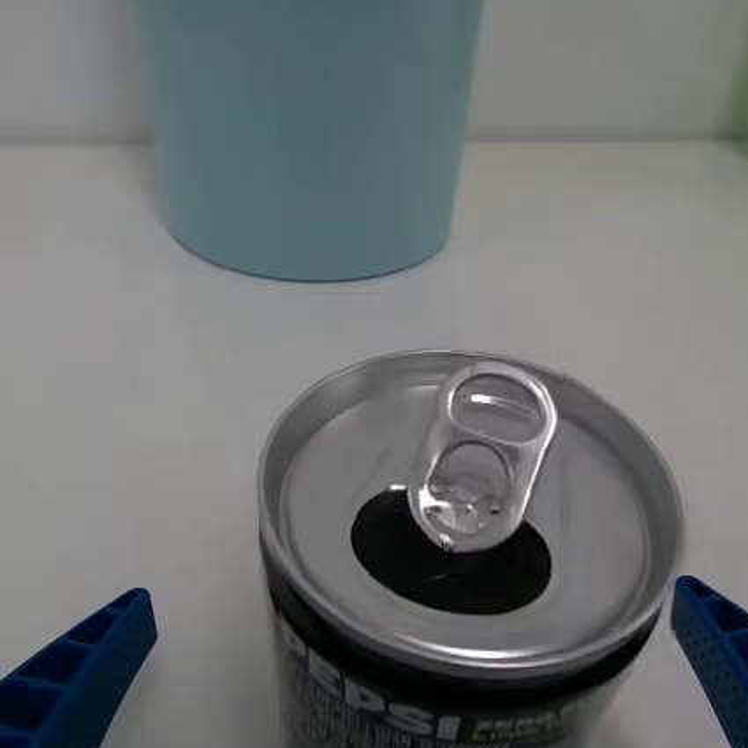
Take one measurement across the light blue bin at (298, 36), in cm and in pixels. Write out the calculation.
Physical span ~ 13.7 cm
Edge pixels: (143, 62), (474, 62)
Span in the image = 474 - 143 = 331 px
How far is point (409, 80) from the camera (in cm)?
27.1
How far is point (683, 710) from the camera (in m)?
0.159
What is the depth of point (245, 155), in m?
0.280
